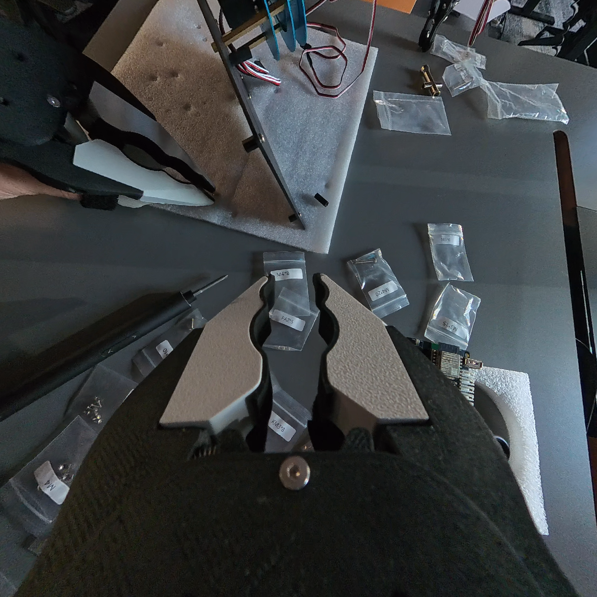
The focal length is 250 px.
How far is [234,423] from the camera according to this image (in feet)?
0.222

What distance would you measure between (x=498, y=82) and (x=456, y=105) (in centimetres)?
7.8

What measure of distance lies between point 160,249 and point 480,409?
32.3 centimetres

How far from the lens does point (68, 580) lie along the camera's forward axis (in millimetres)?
38

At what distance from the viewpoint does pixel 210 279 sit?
0.228m

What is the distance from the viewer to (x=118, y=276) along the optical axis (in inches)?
8.62

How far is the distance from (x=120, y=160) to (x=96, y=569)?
0.726 ft

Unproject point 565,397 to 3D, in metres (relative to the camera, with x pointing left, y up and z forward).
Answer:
(-0.247, -0.092, 0.232)

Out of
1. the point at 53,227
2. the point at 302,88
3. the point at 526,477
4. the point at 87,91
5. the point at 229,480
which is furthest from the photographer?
the point at 302,88

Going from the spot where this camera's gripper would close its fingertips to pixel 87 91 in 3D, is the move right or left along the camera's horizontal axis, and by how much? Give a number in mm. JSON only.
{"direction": "left", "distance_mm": 140}

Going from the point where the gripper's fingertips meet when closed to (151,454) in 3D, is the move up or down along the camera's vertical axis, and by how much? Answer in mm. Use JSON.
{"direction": "down", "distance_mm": 49}

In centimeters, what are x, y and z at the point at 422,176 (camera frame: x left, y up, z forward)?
(-14.2, 14.0, 28.7)

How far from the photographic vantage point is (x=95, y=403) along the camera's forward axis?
19.0 cm

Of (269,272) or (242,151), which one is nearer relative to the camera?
(269,272)

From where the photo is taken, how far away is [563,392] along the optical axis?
233 mm

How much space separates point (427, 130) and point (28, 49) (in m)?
0.358

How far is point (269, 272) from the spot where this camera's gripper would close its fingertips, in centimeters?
8.5

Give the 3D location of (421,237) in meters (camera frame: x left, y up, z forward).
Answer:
(-0.130, 0.065, 0.265)

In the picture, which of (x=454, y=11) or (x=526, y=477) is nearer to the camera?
(x=526, y=477)

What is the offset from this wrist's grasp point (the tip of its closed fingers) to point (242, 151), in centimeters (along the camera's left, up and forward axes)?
(5.7, 14.2, 11.2)

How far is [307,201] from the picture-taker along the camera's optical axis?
0.258m

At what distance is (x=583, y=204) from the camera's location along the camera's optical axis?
0.988ft

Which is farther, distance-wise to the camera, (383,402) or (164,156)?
(164,156)

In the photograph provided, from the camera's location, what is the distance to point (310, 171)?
26.9 centimetres

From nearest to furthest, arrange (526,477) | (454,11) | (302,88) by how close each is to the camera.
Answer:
(526,477) < (302,88) < (454,11)

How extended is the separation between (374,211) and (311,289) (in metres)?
0.113

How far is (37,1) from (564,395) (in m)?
1.934
